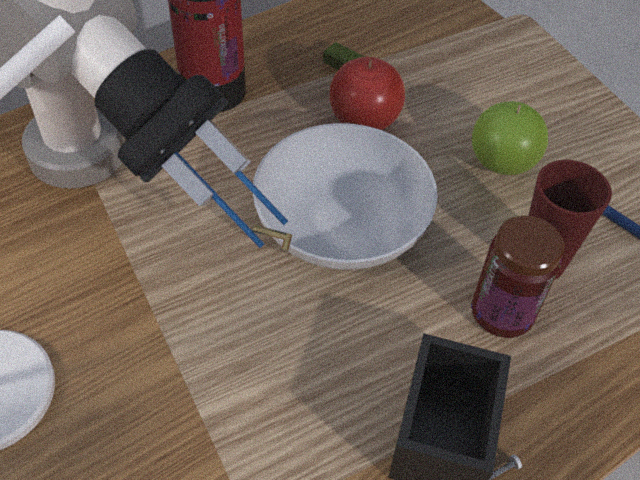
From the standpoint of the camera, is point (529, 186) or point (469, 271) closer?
point (469, 271)

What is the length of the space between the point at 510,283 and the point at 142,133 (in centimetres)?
33.1

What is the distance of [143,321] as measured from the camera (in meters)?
0.728

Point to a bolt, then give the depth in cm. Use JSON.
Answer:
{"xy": [512, 463], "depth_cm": 64.7}

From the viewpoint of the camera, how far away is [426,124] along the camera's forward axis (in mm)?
899

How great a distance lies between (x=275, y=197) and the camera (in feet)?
2.630

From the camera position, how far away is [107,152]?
813mm

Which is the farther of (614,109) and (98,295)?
(614,109)

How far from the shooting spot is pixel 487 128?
812mm

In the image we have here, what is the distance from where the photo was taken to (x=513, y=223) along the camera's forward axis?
2.181 ft

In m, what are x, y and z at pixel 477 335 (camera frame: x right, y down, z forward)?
(0.147, 0.089, 0.729)

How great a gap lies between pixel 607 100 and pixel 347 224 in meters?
0.373

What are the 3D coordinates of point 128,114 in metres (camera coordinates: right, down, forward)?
(-0.156, -0.102, 0.640)

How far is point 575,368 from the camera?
71.1cm

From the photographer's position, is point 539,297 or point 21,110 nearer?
point 539,297

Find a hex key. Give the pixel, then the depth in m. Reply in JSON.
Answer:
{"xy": [276, 234], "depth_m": 0.669}

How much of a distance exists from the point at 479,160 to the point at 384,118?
0.111 meters

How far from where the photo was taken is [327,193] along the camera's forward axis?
82.6 centimetres

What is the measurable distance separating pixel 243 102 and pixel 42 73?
0.939 ft
